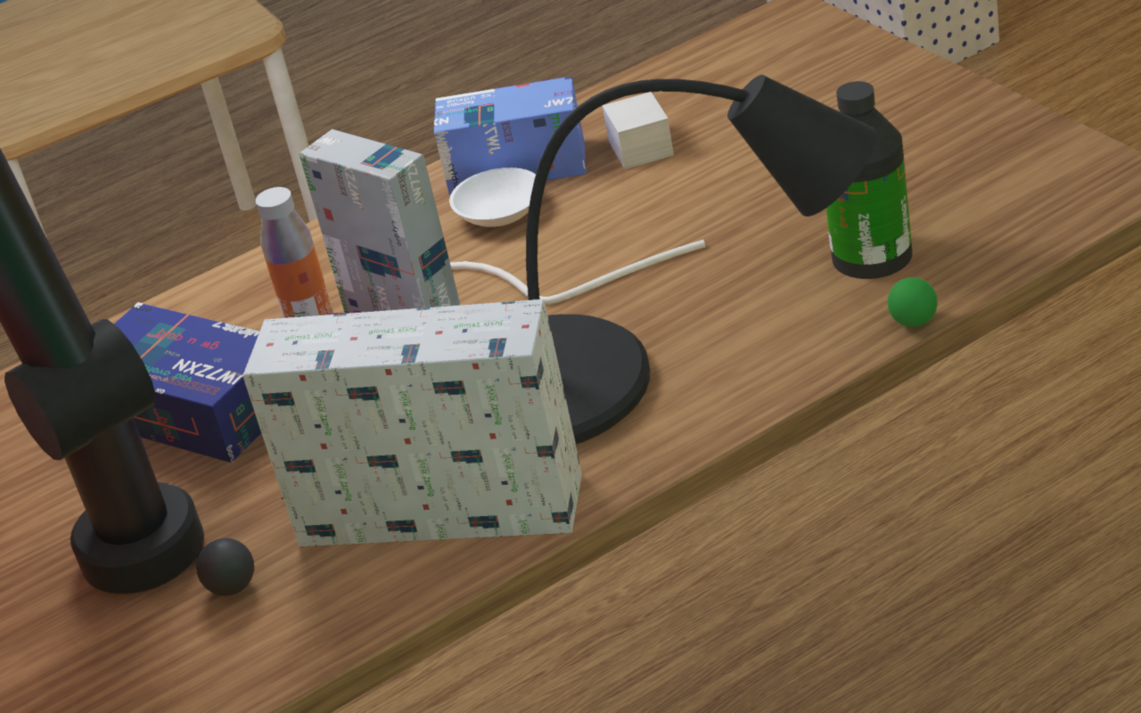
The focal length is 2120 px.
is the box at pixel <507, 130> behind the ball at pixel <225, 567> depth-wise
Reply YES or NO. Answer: YES
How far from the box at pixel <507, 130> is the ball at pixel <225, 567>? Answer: 0.6 m
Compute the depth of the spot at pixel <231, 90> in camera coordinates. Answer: 3.7 m
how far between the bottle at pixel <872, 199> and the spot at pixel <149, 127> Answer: 2.2 m
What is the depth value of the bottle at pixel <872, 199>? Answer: 1.7 m
